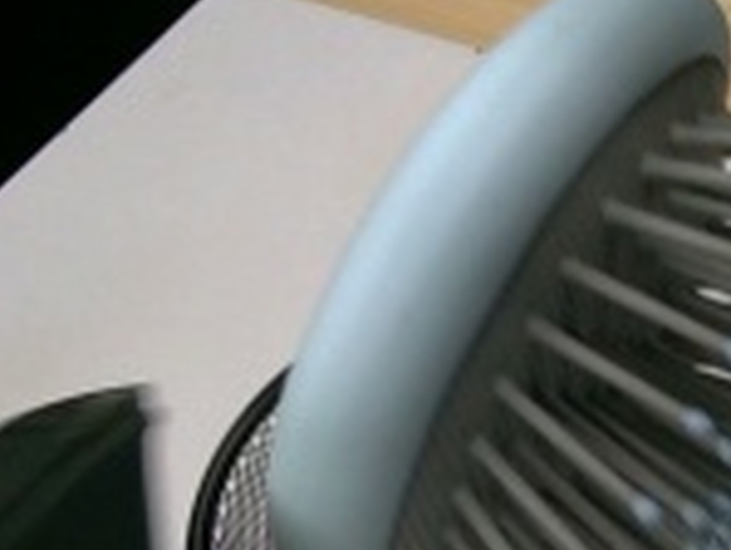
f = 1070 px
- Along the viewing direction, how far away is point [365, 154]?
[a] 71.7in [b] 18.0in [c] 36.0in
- b
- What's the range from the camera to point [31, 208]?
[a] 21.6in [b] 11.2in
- a
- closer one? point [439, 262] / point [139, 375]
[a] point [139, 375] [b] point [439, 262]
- b
